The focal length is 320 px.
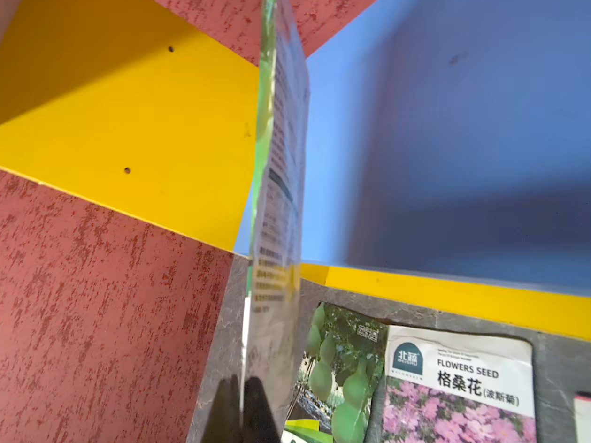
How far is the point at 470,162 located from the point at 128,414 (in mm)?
697

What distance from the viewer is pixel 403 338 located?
0.311 metres

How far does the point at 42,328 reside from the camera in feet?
1.654

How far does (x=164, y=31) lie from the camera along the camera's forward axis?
11.88 inches

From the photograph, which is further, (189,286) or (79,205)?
(189,286)

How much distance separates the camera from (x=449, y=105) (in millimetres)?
175

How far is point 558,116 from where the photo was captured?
0.137 meters

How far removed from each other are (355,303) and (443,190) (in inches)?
9.23

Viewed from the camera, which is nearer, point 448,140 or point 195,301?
point 448,140

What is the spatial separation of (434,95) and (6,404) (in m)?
0.723

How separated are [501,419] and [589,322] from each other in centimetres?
7.8

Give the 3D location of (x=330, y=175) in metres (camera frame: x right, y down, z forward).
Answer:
(0.023, -0.031, 0.234)

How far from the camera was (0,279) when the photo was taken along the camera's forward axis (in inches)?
18.62

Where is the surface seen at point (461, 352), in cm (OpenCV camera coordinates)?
(12.3, 9.4, 27.1)

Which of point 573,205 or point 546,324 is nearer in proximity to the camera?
point 573,205

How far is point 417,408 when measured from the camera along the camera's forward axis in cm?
28.3

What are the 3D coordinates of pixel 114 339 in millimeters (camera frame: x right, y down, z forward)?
(-360, 218, 576)

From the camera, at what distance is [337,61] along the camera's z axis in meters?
0.278

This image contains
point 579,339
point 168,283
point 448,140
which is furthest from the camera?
point 168,283

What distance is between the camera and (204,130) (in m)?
0.322

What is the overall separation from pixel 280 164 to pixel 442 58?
13.7cm

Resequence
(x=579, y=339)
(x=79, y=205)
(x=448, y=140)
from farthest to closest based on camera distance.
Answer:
1. (x=79, y=205)
2. (x=579, y=339)
3. (x=448, y=140)

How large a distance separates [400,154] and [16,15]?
0.320 m
